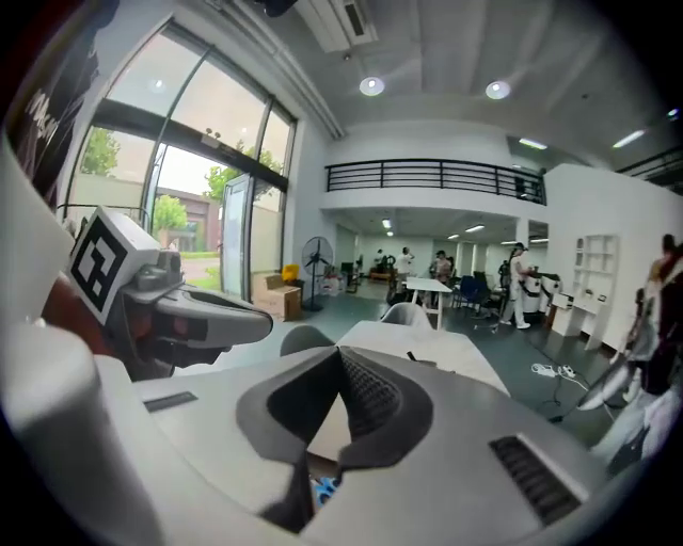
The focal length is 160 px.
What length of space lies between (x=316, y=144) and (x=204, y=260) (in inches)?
147.30

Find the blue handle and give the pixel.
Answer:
[323, 487]

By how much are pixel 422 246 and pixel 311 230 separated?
4936 mm

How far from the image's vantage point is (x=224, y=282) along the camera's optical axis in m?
2.700

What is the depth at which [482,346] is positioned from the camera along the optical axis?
66.59 inches

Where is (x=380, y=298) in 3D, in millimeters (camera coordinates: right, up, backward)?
(1044, -761, -4328)

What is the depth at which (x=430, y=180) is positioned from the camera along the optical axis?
3.243m

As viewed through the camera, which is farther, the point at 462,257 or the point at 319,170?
the point at 462,257

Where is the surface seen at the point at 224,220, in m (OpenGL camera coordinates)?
(-2.208, 0.944, -2.556)

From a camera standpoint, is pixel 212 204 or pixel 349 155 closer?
pixel 212 204

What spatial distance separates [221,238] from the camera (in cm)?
256.0

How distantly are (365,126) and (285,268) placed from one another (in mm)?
4370

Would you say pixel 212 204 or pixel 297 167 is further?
pixel 297 167

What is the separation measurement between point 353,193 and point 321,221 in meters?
1.162

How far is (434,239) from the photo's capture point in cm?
629.2

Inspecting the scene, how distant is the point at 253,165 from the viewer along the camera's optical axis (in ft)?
7.393

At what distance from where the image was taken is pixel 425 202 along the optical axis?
124.85 inches

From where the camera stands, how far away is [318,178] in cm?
388.4
